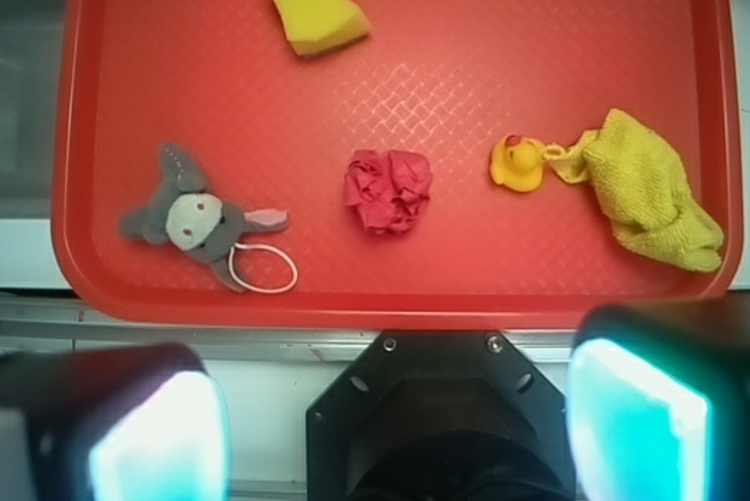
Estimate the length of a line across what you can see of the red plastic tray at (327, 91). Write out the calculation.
Actual size ≈ 41.9 cm
Opposite edges: (59, 91), (734, 91)
Size in pixels = 734 - 59 = 675 px
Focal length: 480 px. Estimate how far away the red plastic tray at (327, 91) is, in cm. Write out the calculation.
Distance = focal length × actual size / size in pixels = 480 × 41.9 / 675 = 29.8 cm
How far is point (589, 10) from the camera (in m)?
0.304
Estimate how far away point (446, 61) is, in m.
0.300
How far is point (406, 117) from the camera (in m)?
0.298
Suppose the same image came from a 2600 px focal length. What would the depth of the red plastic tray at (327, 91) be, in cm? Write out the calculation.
Distance = focal length × actual size / size in pixels = 2600 × 41.9 / 675 = 161.4 cm
